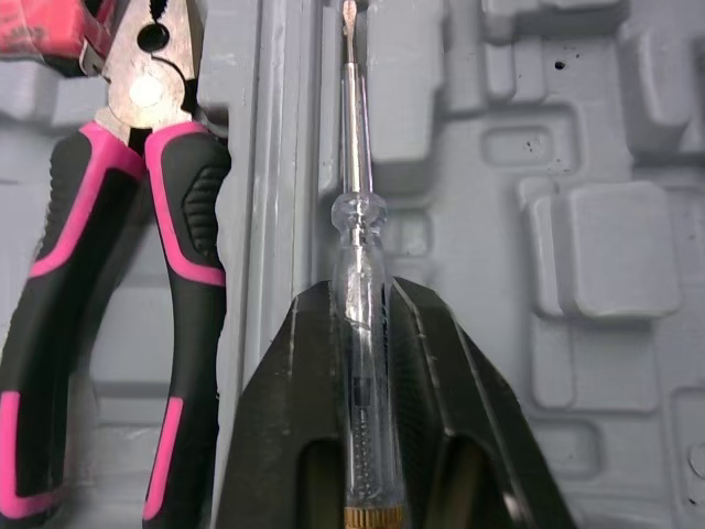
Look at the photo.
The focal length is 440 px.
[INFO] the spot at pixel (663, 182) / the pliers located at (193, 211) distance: 0.124 m
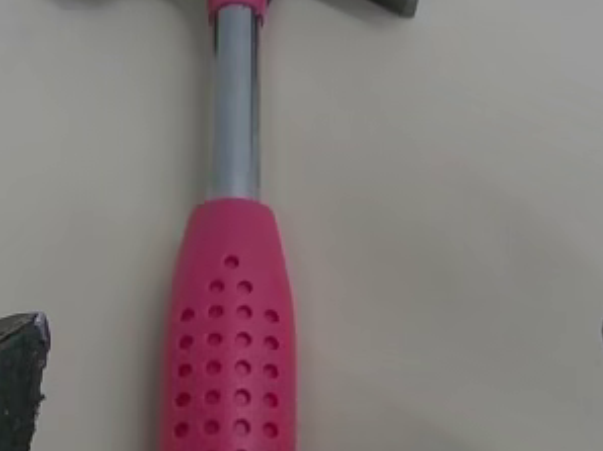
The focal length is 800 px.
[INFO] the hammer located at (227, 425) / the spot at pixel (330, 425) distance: 0.021 m
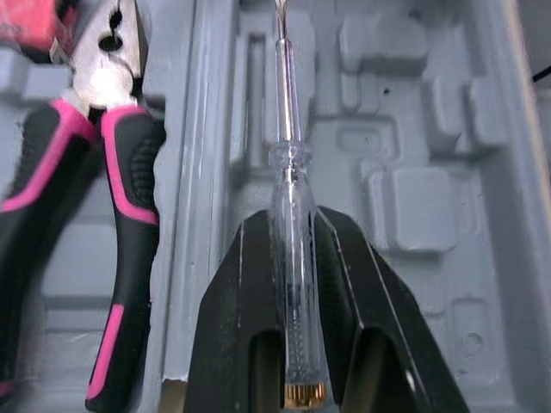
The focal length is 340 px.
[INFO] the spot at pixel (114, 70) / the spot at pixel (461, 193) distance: 0.144 m
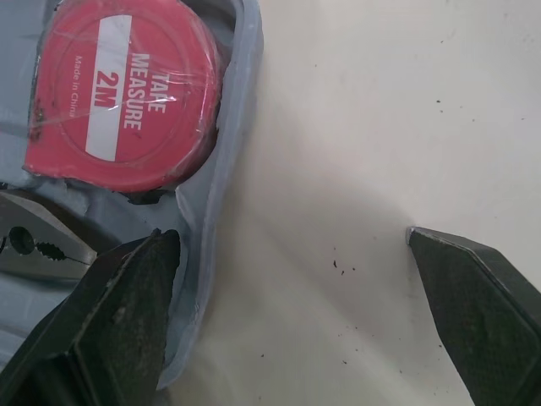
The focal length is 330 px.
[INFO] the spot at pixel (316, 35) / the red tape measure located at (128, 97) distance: 0.062 m
